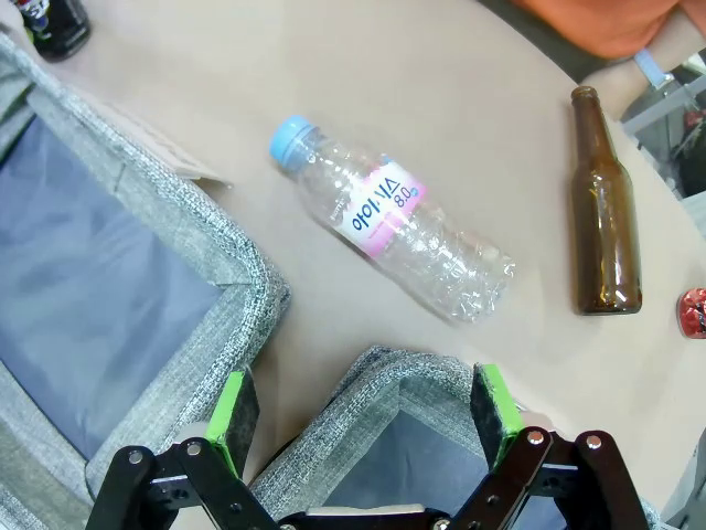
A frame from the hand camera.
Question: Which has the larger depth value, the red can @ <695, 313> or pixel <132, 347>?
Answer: The red can @ <695, 313>.

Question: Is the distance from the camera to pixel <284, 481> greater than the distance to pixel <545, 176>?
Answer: Nope.

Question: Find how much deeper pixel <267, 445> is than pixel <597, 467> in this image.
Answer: 16.6 centimeters.

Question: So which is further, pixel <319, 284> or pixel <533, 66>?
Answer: Pixel <533, 66>.

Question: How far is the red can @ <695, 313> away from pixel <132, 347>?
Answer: 47.6 centimeters.

